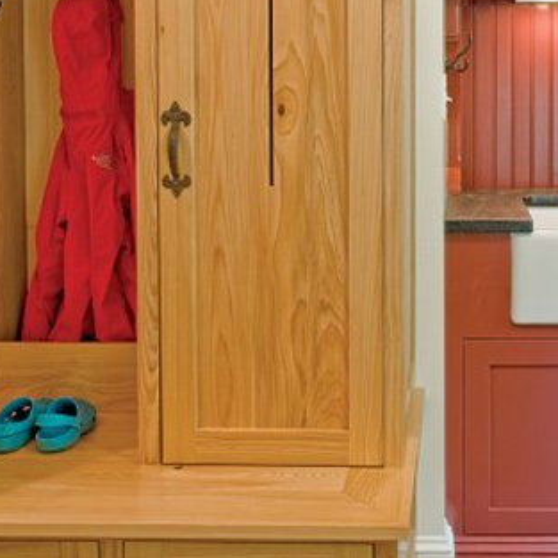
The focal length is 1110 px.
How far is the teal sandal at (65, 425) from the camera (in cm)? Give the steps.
Opposite edges: (36, 425), (95, 425)
Physical size ≈ 11.4 cm
Size in pixels = 95 - 36 = 59 px
Depth = focal length * physical size / size in pixels = 1110 * 11.4 / 59 = 214.5 cm
